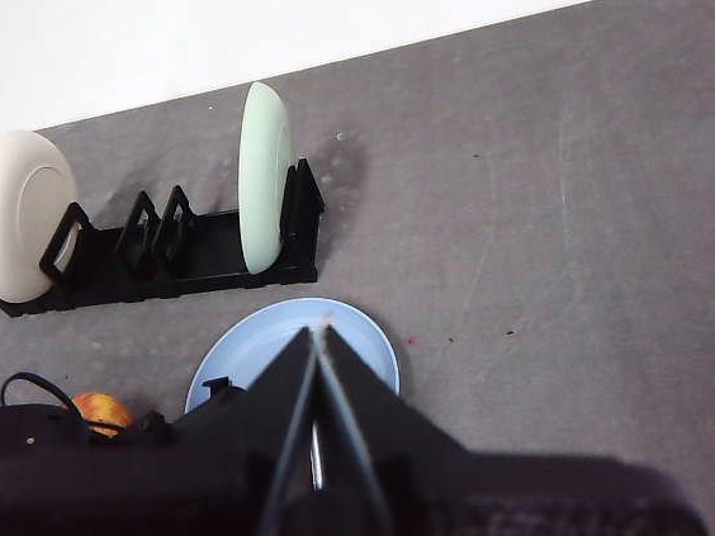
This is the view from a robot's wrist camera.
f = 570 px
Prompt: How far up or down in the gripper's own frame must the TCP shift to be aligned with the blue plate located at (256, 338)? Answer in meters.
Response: down: 0.235 meters

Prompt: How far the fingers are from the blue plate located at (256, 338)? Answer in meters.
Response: approx. 0.448 meters

